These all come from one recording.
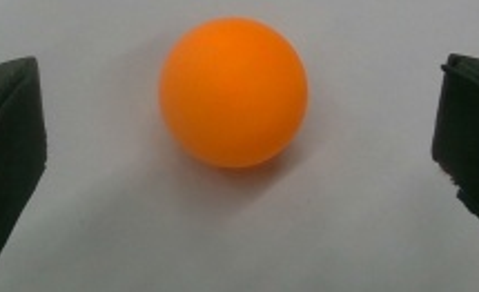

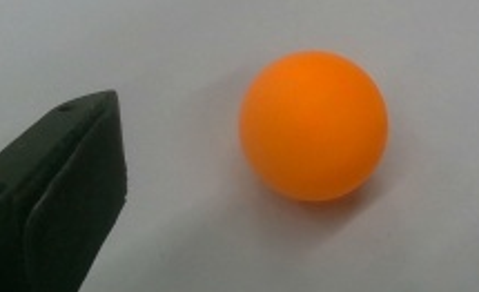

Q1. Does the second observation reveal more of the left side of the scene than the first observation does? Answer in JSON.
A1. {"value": "yes"}

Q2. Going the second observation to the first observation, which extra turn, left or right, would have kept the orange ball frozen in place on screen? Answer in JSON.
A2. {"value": "left"}

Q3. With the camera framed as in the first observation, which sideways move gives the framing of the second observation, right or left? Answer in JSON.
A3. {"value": "left"}

